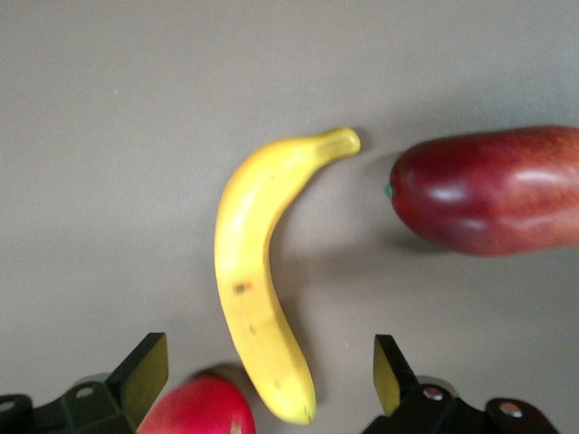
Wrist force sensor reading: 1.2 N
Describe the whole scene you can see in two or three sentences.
A yellow banana lies on a plain grey surface, with a large, glossy dark red object to its right that is cut off by the edge of the image. Another rounded red object is partly visible at the bottom, beside the lower end of the banana. Two black gripper fingers reach in from the lower left and lower right.
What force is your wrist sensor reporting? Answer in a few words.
1.2 N
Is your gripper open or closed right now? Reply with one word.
Open
how far is the hand from the banana at (253, 271) at the finger tips
Tell me briefly.
Something like 5.5 cm.
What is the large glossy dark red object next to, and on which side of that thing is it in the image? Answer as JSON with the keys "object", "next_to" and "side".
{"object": "large glossy dark red object", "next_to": "banana", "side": "right"}
